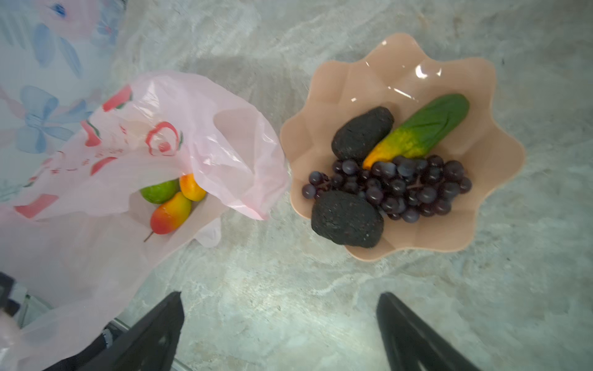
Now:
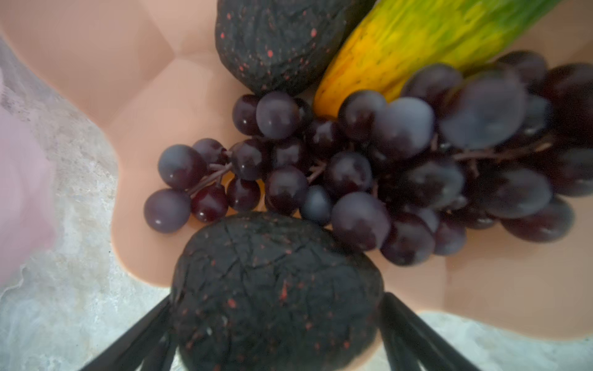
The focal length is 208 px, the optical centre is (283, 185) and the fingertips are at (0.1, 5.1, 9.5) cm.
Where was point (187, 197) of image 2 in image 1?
[315, 188]
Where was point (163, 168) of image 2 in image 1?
[310, 177]
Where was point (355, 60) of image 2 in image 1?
[377, 152]
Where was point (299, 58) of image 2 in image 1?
[359, 150]
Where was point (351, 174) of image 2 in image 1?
[373, 184]
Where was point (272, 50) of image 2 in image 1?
[351, 147]
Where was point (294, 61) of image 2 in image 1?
[357, 151]
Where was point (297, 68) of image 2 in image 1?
[358, 153]
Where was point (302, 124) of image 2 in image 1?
[358, 170]
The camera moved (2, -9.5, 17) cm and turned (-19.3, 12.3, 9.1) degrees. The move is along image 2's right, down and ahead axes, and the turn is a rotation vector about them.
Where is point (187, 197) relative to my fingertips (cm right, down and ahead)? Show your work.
Match in image 1: (315, 188)
Lens distortion: small
Corrected for the turn = (315, 188) rotated by (19.3, -12.3, -9.1) degrees = (265, 114)
Shift in y = 114 - 197 = -83 px
Pixels from centre = 114 - 185 = -71 px
Depth = (focal length × move down - pixels from centre × move ahead) / shift = (208 × (-9.5) - (-71) × 17) / (-83) = (-1976 - (-1207)) / (-83) = -769 / (-83) = 9.3 cm
Right of the camera = (x - centre x) × depth / focal length = (187 - 283) × 9.3 / 208 = -4.3 cm
Down from the camera = (y - centre y) × depth / focal length = (197 - 185) × 9.3 / 208 = 0.5 cm
Offset = (right, down, depth) - fingertips = (-4.3, 0.5, 9.3) - (0.1, 5.1, 9.5) = (-4.4, -4.6, -0.2) cm
Would the fingertips close on that exact spot? no
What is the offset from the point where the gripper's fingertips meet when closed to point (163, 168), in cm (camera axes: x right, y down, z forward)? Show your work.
Match in image 1: (310, 177)
Lens distortion: small
Corrected for the turn = (310, 177) rotated by (19.3, -12.3, -9.1) degrees = (258, 102)
Shift in x = 258 - 163 = 95 px
Pixels from centre = 258 - 283 = -25 px
Depth = (focal length × move right - pixels from centre × move ahead) / shift = (208 × 2 - (-25) × 17) / 95 = (416 - (-425)) / 95 = 841 / 95 = 8.9 cm
Right of the camera = (x - centre x) × depth / focal length = (163 - 283) × 8.9 / 208 = -5.1 cm
Down from the camera = (y - centre y) × depth / focal length = (168 - 185) × 8.9 / 208 = -0.7 cm
Offset = (right, down, depth) - fingertips = (-5.1, -0.7, 8.9) - (0.1, 5.1, 9.5) = (-5.2, -5.8, -0.6) cm
Would the fingertips close on that exact spot? no
